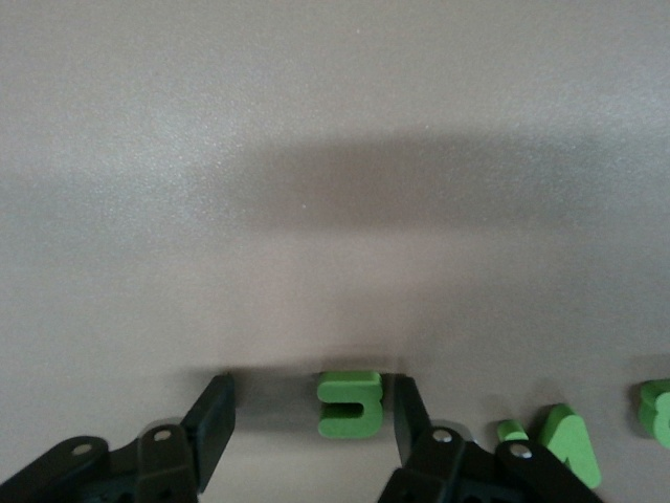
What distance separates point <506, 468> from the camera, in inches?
I'd say 3.9 in.

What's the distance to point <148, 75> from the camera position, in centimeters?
13.3 cm or so.

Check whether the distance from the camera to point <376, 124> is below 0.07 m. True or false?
false

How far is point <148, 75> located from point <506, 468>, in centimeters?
About 15.7 cm.

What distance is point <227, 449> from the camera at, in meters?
Point <227, 449> sits about 0.160 m away.

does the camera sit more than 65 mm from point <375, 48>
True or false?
true

